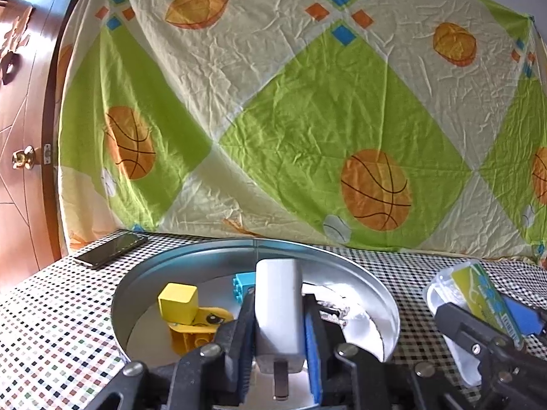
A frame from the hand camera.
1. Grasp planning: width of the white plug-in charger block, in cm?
about 2.0 centimetres
